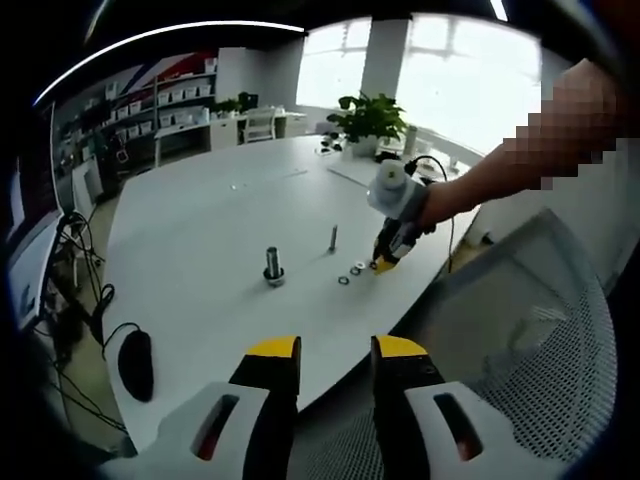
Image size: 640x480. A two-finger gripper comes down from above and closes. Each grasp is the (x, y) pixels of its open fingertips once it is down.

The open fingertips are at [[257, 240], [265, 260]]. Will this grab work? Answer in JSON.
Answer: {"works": false, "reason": "finger_hits_object"}

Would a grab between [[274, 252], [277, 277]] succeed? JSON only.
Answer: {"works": true}

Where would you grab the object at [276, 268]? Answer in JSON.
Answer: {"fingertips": [[256, 266], [289, 260]]}

